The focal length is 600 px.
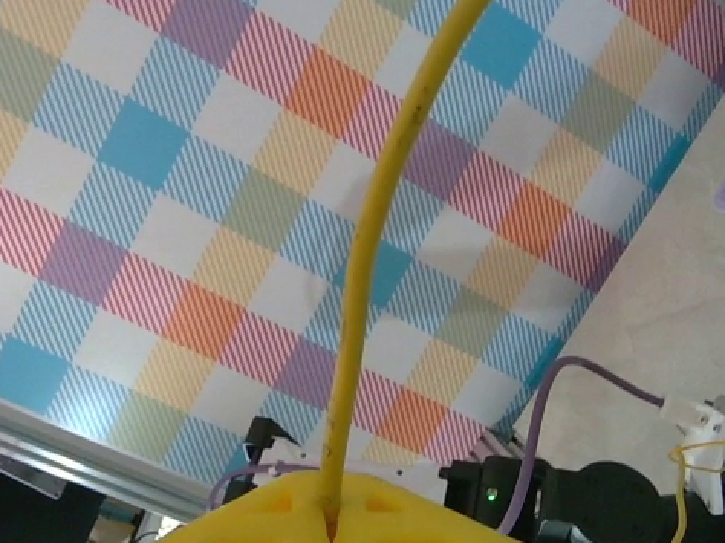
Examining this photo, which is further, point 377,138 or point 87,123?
point 377,138

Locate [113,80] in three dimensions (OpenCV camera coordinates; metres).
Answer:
(-0.310, -0.239, 0.731)

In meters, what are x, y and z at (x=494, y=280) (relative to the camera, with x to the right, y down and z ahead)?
(0.193, 0.014, 0.897)

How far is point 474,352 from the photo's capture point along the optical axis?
916 mm

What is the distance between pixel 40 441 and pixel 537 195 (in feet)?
2.557

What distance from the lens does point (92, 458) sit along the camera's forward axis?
2.683ft

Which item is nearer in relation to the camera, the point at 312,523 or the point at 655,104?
the point at 312,523

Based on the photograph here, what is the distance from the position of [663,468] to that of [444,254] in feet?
1.238

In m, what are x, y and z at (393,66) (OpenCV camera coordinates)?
(0.040, -0.270, 0.799)

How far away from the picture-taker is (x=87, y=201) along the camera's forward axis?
752 mm

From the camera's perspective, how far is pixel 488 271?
89.2 cm

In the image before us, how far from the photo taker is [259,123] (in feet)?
2.554

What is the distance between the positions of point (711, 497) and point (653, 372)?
12.44 inches

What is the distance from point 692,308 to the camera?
725 millimetres

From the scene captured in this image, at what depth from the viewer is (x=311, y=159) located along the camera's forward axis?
802mm

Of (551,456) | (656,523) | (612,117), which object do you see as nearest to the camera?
(656,523)

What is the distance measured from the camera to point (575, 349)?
86.3 cm

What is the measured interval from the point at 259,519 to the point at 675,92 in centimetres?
99.4

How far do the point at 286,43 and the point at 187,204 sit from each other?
24.3 cm

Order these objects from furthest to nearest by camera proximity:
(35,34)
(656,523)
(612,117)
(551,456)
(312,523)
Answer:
(612,117), (551,456), (35,34), (656,523), (312,523)

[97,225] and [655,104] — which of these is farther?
[655,104]

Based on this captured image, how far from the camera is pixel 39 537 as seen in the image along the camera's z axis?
87.3 centimetres

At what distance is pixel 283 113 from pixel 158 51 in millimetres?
173
